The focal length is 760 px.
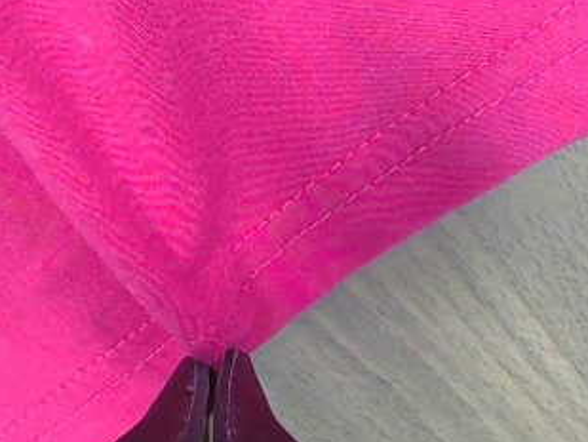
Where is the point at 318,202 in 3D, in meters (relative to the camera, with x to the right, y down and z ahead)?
(0.005, -0.003, 0.148)

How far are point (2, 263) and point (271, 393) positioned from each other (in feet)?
0.22

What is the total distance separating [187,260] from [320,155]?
33 mm

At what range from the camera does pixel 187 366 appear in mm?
135

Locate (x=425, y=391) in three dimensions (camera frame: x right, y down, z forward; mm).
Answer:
(31, 41, 181)

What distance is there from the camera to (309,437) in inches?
7.21

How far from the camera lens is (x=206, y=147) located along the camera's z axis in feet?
0.47

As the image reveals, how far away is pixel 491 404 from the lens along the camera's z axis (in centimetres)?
18.5

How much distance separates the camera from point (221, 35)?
135 mm

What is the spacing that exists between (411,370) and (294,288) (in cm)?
4.2

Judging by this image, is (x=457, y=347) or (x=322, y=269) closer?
(x=322, y=269)

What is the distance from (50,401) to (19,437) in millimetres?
13

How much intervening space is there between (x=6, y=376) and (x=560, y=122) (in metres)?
0.13

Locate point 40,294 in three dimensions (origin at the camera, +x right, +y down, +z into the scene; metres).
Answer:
(-0.054, 0.015, 0.155)

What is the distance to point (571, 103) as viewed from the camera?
0.482ft

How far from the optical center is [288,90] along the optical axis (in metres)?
0.14

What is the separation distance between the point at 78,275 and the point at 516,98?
9.3cm

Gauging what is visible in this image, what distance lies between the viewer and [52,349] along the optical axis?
0.16 m

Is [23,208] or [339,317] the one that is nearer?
[23,208]

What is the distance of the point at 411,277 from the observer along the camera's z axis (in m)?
0.17

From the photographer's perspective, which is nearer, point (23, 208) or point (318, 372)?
point (23, 208)
